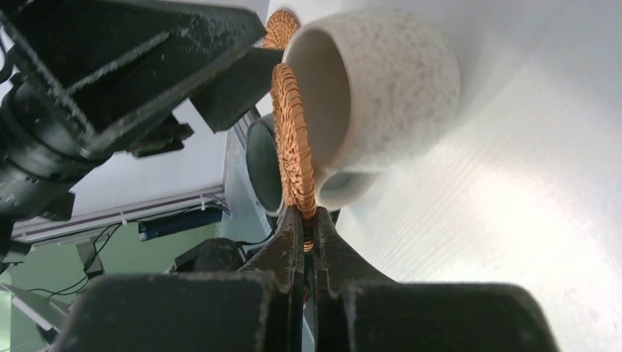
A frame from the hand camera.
In camera coordinates, the surface at (217, 135) has a depth of 63 cm.
The camera is separated from the surface at (540, 20) by 15 cm.
The surface at (407, 26) has a depth from the camera of 16 cm.
From the lens, the surface at (564, 89) is about 15 cm away.
Of the surface at (376, 262) and the surface at (534, 110), the camera is farther from the surface at (376, 262).
